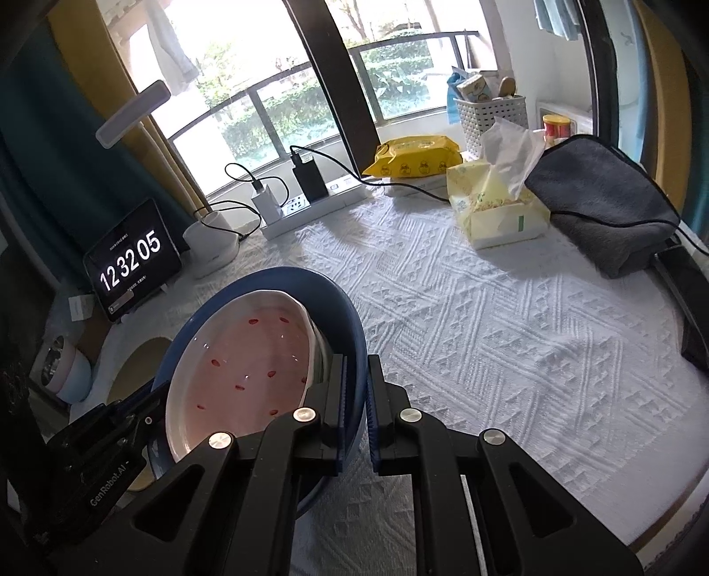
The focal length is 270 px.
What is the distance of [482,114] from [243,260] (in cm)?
44.6

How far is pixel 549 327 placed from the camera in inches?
6.99

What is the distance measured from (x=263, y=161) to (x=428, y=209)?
1859 millimetres

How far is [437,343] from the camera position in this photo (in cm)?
21.3

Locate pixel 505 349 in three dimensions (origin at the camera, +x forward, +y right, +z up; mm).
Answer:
(184, 120, -47)

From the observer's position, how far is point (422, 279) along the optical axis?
0.878 feet

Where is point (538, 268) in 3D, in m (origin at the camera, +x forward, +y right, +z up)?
(0.219, 0.182, 0.020)

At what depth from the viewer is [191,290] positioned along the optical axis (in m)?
0.422

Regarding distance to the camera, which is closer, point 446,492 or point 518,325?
point 446,492

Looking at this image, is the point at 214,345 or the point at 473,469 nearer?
the point at 473,469

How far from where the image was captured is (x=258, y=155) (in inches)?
69.94

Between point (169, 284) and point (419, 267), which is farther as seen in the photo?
point (169, 284)

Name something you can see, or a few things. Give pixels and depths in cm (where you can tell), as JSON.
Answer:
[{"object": "beige plate", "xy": [137, 367], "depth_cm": 27.5}, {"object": "grey cloth", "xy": [608, 198]}, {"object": "larger blue bowl", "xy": [330, 300], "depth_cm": 14.6}, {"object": "tissue pack", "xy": [500, 209], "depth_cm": 22.8}, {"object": "pink strawberry-pattern bowl", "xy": [247, 367], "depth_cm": 18.4}, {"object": "white textured cloth", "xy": [487, 331], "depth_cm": 20.2}]

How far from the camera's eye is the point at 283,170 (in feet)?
5.914

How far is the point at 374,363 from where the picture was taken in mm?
109

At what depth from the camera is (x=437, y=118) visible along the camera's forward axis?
1.644 metres

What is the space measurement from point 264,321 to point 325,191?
0.310 meters

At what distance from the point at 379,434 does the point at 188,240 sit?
1.653 ft
